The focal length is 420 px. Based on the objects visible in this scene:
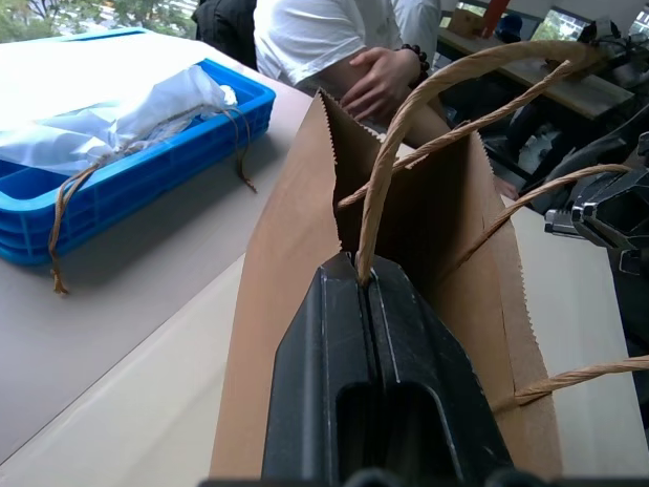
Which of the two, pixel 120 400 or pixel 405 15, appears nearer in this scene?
pixel 120 400

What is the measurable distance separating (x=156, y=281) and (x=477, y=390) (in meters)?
0.313

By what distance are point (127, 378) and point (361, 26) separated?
0.832m

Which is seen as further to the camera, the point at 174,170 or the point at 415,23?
the point at 415,23

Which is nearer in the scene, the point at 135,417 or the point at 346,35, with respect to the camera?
the point at 135,417

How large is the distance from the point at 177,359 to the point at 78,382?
0.061 metres

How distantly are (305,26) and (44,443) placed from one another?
77.3 cm

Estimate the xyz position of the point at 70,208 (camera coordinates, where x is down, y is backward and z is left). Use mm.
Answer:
(-26, -297, 184)

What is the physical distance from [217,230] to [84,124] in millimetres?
141

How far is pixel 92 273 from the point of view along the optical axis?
1.043ft

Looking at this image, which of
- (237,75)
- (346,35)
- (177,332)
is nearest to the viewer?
(177,332)

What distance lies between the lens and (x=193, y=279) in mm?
345

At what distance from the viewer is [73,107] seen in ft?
1.129

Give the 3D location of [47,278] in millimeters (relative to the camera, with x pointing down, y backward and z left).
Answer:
(26, -301, 204)

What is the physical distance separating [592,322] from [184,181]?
476 millimetres

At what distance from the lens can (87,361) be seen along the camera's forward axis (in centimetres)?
26.7

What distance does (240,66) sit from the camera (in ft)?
2.431

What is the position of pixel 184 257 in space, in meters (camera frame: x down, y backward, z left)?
(0.012, -0.360, 0.122)

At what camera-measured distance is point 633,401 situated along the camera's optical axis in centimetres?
38.4

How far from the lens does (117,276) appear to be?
32.3 centimetres

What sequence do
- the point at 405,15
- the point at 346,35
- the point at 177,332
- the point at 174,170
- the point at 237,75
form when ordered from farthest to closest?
the point at 405,15
the point at 346,35
the point at 237,75
the point at 174,170
the point at 177,332

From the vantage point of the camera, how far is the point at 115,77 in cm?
38.8

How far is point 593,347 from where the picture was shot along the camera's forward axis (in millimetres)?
431
